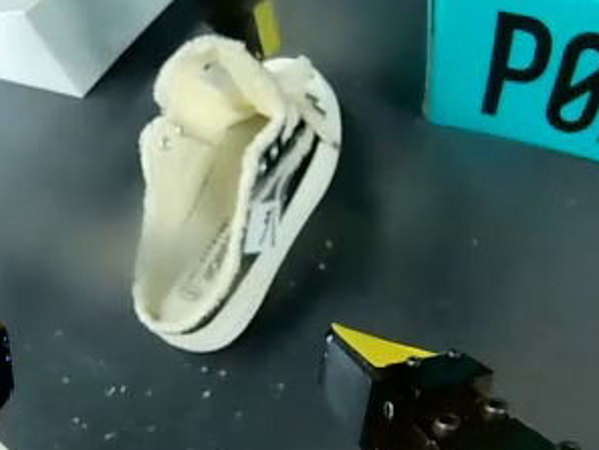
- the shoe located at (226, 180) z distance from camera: 31.7 cm
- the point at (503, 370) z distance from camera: 26.3 cm
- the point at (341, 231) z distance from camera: 33.1 cm
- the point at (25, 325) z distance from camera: 31.6 cm
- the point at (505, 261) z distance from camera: 29.9 cm
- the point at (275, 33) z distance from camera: 27.0 cm
